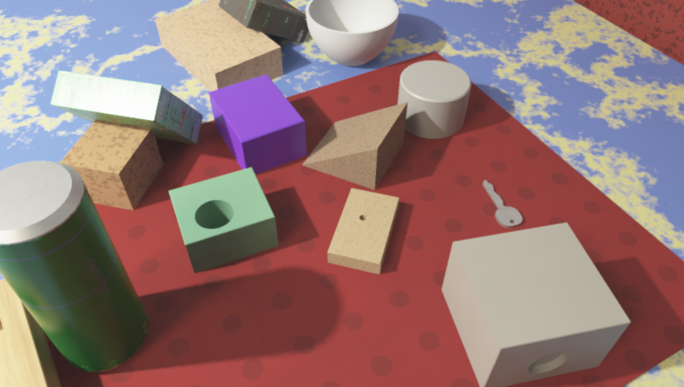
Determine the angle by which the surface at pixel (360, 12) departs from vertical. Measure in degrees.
21 deg.
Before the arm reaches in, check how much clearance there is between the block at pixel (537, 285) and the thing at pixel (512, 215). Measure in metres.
0.042m.
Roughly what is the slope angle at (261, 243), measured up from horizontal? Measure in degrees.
90 deg.
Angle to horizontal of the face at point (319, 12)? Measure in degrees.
78 deg.
